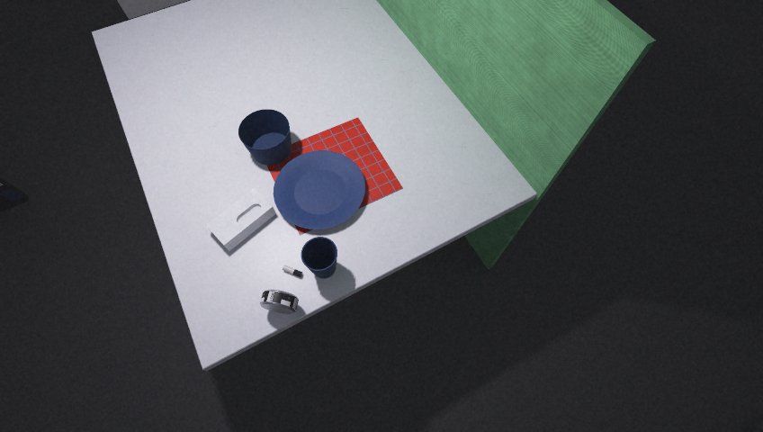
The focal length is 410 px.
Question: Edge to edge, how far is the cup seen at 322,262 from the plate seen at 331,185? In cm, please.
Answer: 6.4 cm

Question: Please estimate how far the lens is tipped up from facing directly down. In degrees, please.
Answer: 27 degrees

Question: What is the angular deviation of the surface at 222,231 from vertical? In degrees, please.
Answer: 90 degrees

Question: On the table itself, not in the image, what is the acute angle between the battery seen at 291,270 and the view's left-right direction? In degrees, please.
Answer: 23 degrees

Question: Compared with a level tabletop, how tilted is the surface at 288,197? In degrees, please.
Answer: 20 degrees

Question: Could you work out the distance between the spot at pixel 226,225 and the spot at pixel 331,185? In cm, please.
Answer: 29.8 cm

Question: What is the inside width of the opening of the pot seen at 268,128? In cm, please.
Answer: 13.8 cm

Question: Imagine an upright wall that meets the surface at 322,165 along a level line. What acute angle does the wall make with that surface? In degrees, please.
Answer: 72 degrees

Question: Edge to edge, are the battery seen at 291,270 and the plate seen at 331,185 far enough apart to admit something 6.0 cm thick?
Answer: yep

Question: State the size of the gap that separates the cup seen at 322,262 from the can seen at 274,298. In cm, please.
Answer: 6.7 cm

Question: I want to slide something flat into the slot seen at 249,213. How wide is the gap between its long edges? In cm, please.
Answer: 3.1 cm

